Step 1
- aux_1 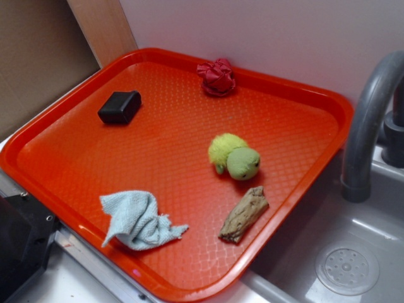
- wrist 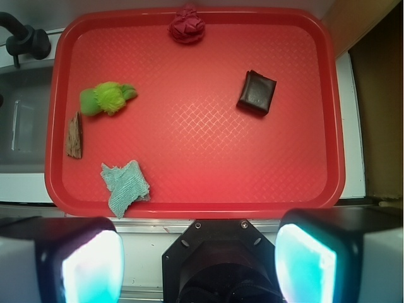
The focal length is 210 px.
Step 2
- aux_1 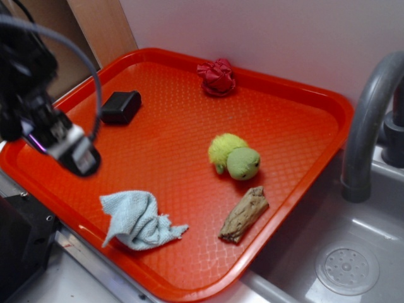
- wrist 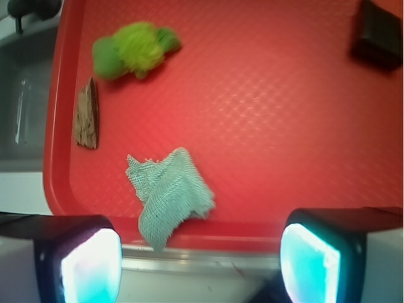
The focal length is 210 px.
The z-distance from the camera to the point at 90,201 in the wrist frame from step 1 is 12.1 inches.
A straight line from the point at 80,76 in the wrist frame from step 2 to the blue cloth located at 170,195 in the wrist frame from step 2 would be 6.7 inches long.
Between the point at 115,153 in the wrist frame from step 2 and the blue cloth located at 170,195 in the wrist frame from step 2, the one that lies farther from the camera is the point at 115,153 in the wrist frame from step 2.
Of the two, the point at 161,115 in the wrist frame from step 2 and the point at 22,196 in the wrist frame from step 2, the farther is the point at 22,196 in the wrist frame from step 2.
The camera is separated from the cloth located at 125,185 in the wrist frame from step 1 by 11.4 inches.
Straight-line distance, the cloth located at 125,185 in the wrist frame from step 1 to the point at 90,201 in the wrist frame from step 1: 2.7 inches.
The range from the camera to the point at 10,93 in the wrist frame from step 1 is 13.3 inches.
